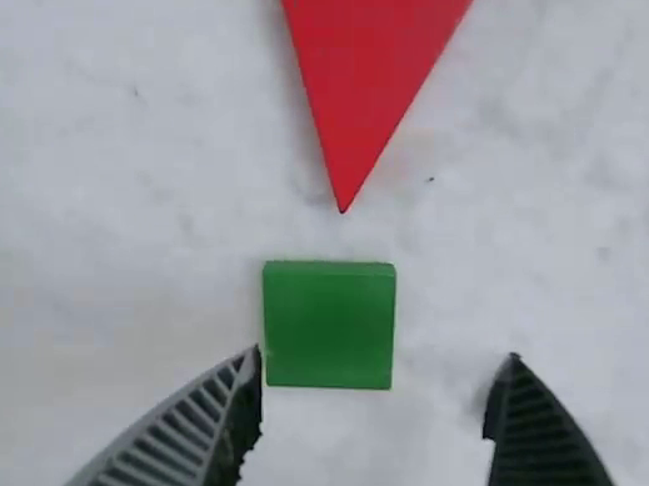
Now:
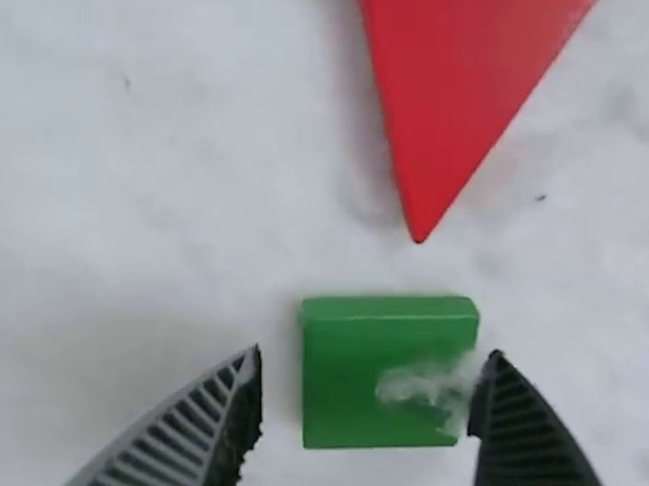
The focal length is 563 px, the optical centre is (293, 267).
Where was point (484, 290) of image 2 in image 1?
[402, 256]
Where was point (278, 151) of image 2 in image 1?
[241, 146]
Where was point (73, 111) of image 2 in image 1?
[97, 116]
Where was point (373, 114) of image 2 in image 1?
[309, 118]
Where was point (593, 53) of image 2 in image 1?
[467, 73]
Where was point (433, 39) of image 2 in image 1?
[337, 61]
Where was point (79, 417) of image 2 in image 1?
[94, 356]
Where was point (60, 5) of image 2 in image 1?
[91, 43]
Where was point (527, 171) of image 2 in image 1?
[426, 162]
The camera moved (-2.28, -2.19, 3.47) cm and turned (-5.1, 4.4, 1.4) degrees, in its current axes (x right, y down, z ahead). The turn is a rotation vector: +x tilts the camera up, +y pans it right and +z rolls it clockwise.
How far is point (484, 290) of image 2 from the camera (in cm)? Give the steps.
In image 1: (402, 256)
Lens distortion: small
Without the rotation = (402, 256) rotated by (5.1, -4.4, -1.4) degrees = (357, 204)
Shift in x = 357 − 484 = -127 px
Pixels from centre = 357 − 293 = 64 px
Depth = (focal length × move right − pixels from centre × move ahead) ÷ shift = (563 × (-2.28) − 64 × 3.47) ÷ (-127) = (-1283.64 − 222.08) ÷ (-127) = -1505.72 ÷ (-127) = 11.9 cm
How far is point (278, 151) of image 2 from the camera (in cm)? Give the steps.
In image 1: (241, 146)
Lens distortion: small
Without the rotation = (241, 146) rotated by (5.1, -4.4, -1.4) degrees = (192, 93)
Shift in x = 192 − 278 = -86 px
Pixels from centre = 192 − 293 = -101 px
Depth = (focal length × move right − pixels from centre × move ahead) ÷ shift = (563 × (-2.28) − (-101) × 3.47) ÷ (-86) = (-1283.64 − (-350.47)) ÷ (-86) = -933.17 ÷ (-86) = 10.9 cm
